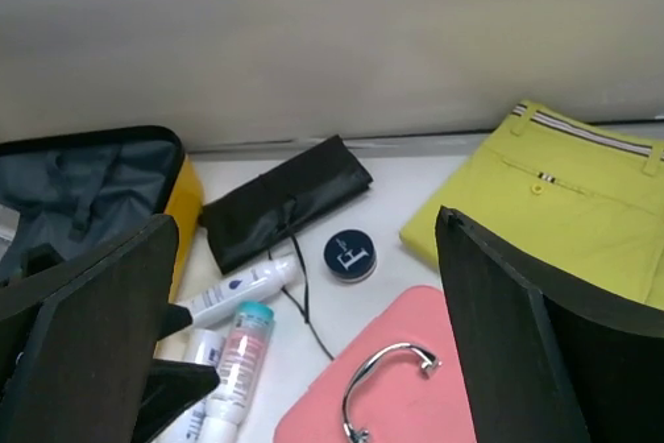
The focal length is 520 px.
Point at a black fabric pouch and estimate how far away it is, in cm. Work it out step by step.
Location: (252, 218)
Opposite edges: (210, 243), (357, 160)
Size in the image = √((357 - 210)² + (243 - 160)²) = 169 px
Actual size ≈ 22.9 cm
Distance = focal length × actual size / size in the image = 520 × 22.9 / 169 = 70.5 cm
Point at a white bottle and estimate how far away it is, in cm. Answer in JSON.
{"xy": [177, 442], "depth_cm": 52.9}
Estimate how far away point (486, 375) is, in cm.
10.5
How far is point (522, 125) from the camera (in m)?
0.683
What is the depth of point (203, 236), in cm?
74.3
